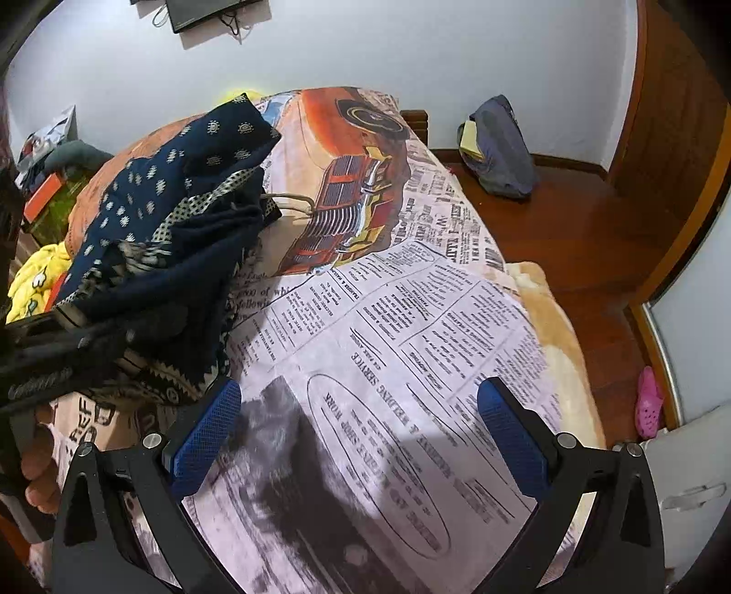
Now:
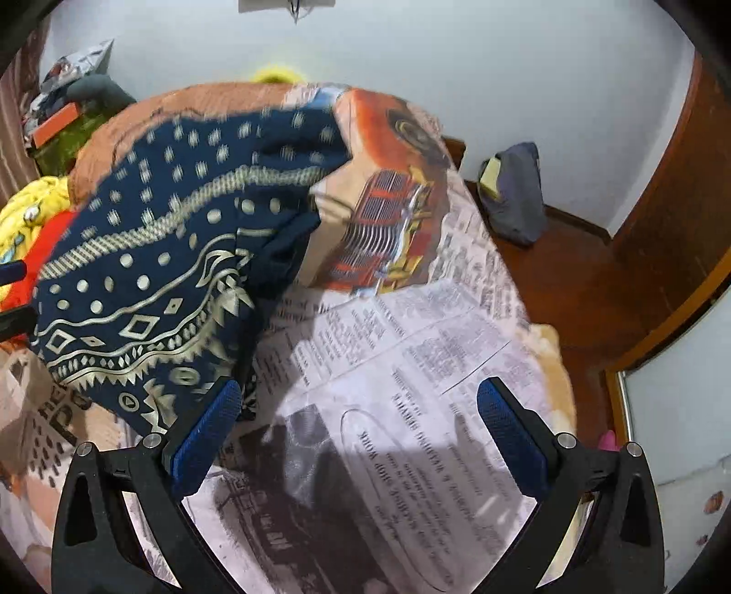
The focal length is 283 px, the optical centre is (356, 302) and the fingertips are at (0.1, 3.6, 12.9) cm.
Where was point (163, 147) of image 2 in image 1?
[125, 192]
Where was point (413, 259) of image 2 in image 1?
[375, 229]
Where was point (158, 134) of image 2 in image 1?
[118, 181]
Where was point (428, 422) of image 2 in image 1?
[388, 374]
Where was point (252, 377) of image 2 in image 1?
[225, 362]
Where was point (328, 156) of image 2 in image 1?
[253, 151]
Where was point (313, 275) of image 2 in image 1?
[277, 265]
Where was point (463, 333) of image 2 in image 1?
[425, 284]
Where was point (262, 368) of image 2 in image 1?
[237, 353]
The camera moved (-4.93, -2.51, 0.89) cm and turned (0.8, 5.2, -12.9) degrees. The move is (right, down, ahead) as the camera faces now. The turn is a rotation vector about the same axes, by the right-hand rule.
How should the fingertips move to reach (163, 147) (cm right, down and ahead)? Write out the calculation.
Same point in image 1: (125, 192)
Lens distortion: too large to triangulate
Depth: about 15.3 cm
Right of the camera: about -14.7 cm
Down from the camera: about -11.8 cm
Offset = (right, down, depth) - fingertips = (-14.7, -11.8, 15.3) - (0.1, 3.6, 12.9) = (-14.8, -15.4, 2.4) cm
Between the fingers? no
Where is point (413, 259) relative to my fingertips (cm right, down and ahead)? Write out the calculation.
Same point in image 1: (375, 229)
Lens distortion: small
Corrected for the turn = (375, 229) rotated by (-0.8, -5.2, 12.9) degrees = (365, 237)
Shift in x = 365 - 413 = -48 px
Pixels from centre = 365 - 356 = 9 px
Depth = (focal length * move right - pixels from centre * move ahead) / shift = (283 * (-4.93) - 9 * 0.89) / (-48) = (-1395.19 - 8.01) / (-48) = -1403.2 / (-48) = 29.2 cm
Right of the camera: about 6.0 cm
Down from the camera: about -4.6 cm
Offset = (right, down, depth) - fingertips = (6.0, -4.6, 29.2) - (0.1, 3.6, 12.9) = (5.9, -8.2, 16.3) cm
Between the fingers? no
